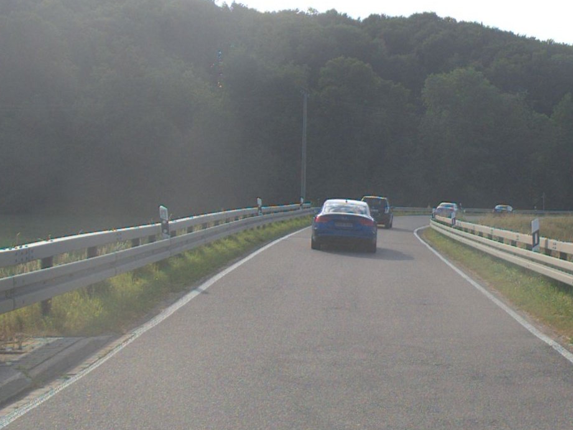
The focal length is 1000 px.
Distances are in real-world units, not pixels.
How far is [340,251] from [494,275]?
6561mm

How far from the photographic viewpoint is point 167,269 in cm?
1674

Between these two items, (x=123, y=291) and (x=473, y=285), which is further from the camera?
(x=473, y=285)

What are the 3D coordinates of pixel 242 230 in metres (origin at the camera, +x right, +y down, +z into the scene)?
(-1.22, 0.42, 28.85)

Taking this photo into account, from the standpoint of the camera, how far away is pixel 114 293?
516 inches

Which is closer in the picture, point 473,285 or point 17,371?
point 17,371

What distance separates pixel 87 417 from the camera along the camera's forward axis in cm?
674

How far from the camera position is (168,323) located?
11.5 m

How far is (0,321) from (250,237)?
17.3m

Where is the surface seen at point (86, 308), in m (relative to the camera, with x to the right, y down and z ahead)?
(-2.31, 1.04, 11.99)

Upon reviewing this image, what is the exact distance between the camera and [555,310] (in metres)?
13.0

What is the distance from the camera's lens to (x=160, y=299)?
13.9 m

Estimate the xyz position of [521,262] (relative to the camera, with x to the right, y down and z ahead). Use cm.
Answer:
(461, 89, 1944)

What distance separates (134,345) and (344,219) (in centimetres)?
1695

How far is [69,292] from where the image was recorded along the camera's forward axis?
42.3 feet

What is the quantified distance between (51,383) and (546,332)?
573 cm

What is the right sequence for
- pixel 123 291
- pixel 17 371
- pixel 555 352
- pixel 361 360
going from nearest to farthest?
pixel 17 371
pixel 361 360
pixel 555 352
pixel 123 291

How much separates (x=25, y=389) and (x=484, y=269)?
14070mm

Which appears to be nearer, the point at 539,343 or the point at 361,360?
the point at 361,360

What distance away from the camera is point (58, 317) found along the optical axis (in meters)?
11.3

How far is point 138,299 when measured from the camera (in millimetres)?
13156

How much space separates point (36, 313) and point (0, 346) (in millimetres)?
1939

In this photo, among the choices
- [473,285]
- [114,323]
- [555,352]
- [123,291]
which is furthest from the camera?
[473,285]
